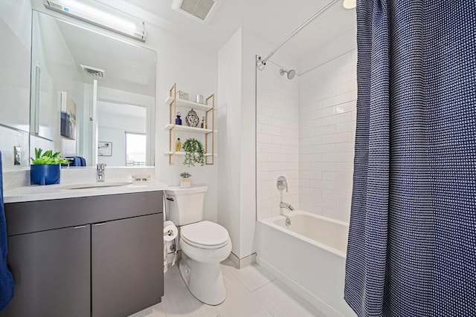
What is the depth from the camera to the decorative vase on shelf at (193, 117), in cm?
202.9
